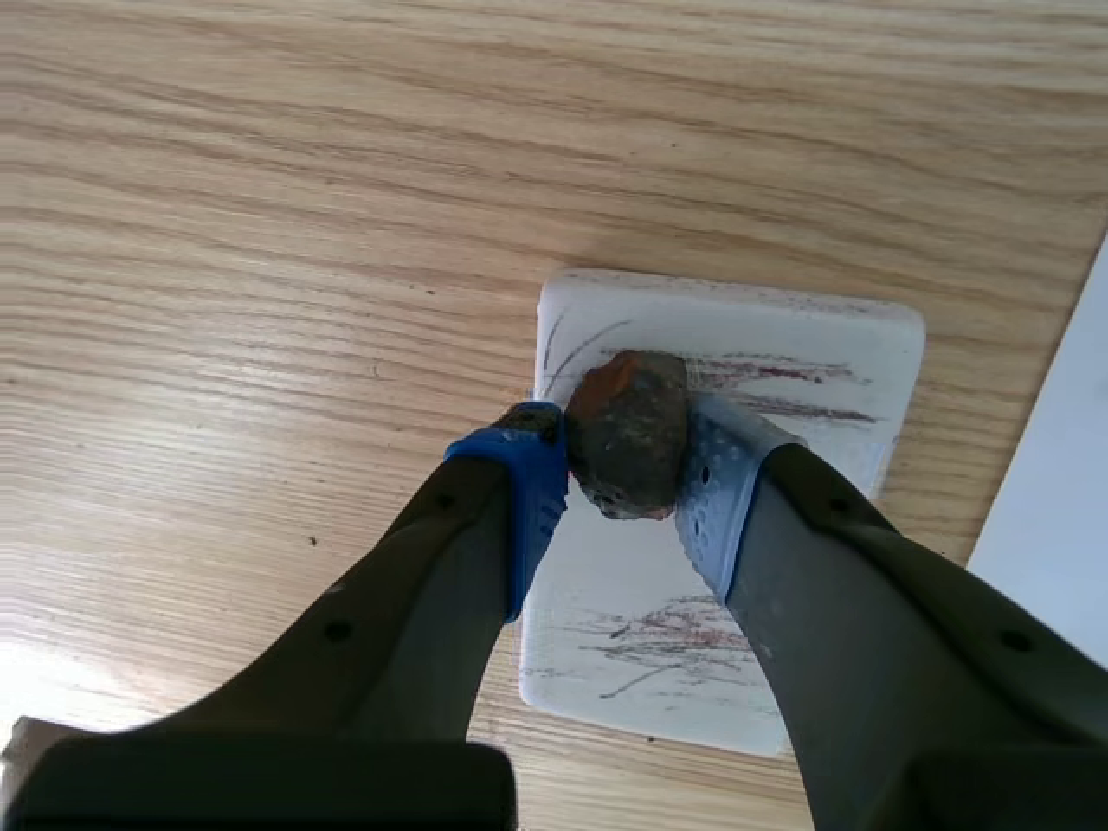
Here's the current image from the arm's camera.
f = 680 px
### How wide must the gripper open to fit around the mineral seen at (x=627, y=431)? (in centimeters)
2.2 centimeters

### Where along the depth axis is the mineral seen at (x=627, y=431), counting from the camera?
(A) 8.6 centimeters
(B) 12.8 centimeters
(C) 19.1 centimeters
B

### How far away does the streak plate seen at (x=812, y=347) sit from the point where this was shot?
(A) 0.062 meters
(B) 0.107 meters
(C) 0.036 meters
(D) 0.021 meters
B

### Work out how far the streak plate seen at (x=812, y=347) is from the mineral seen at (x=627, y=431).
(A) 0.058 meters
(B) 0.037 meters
B

